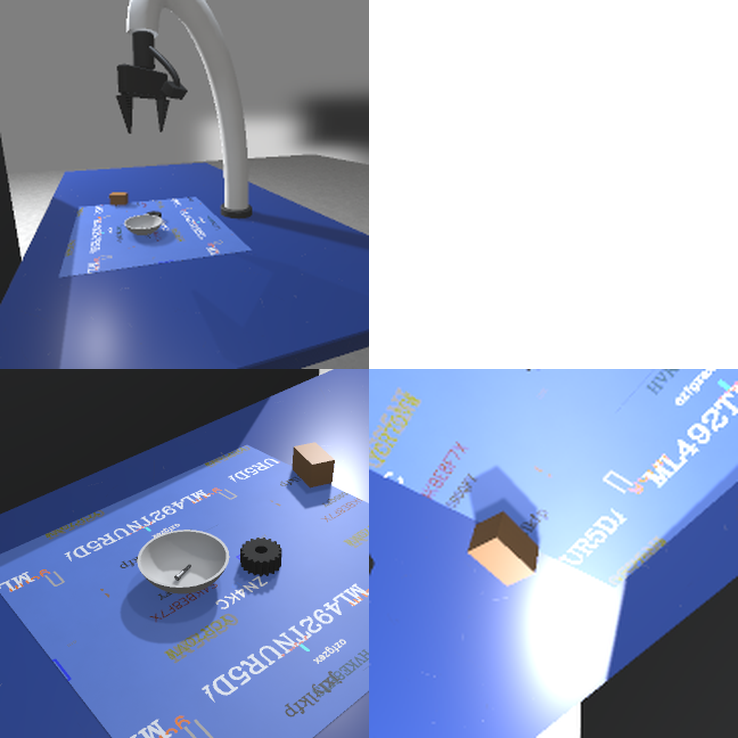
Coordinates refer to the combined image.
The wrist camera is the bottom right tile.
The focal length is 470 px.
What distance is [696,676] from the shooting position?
2.749 ft

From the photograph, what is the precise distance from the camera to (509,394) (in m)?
0.338

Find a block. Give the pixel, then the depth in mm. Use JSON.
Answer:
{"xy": [504, 549], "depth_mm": 405}

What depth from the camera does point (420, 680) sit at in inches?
24.50

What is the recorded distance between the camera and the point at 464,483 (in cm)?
40.0

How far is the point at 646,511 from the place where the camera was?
0.406 metres

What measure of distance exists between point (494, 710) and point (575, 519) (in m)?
0.352

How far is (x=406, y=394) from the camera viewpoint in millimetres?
346

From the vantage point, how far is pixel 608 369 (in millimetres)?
316

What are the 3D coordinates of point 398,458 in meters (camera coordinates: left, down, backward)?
(0.116, -0.076, -0.388)

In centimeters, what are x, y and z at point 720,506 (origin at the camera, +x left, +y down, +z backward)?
(-14.8, -4.1, -39.6)

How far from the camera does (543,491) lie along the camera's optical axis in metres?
0.399
